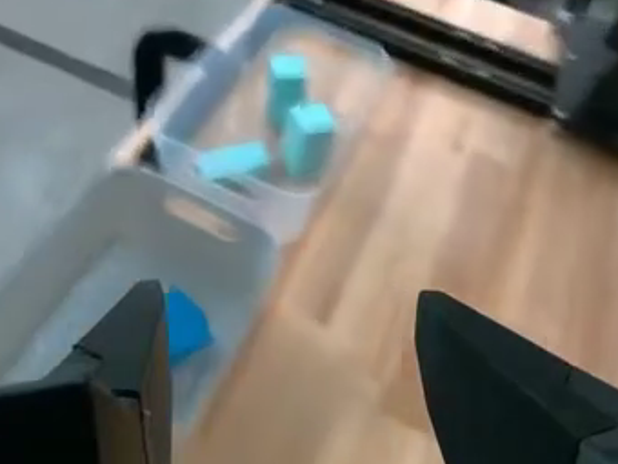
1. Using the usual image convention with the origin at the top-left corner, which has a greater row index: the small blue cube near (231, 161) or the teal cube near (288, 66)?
the small blue cube
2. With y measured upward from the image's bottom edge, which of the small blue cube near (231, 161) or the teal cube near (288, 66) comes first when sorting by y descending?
the teal cube
